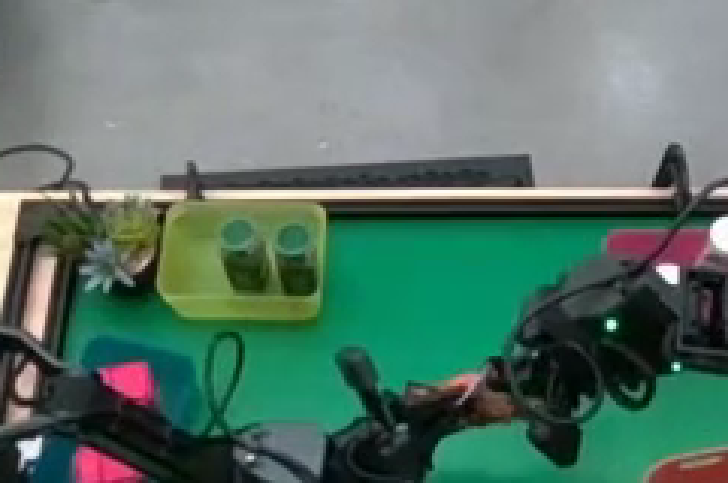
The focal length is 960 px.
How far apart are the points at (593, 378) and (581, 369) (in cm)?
1.6
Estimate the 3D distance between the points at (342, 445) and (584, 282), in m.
0.266
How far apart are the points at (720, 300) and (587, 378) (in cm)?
13.4
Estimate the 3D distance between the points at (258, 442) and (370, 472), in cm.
10.6
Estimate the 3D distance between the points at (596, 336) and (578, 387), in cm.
5.1
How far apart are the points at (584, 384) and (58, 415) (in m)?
0.426
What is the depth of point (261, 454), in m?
0.784
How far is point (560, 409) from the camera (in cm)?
80.7
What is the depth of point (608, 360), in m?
0.800
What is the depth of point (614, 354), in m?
0.798
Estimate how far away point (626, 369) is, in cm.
79.8
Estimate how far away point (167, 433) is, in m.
0.792
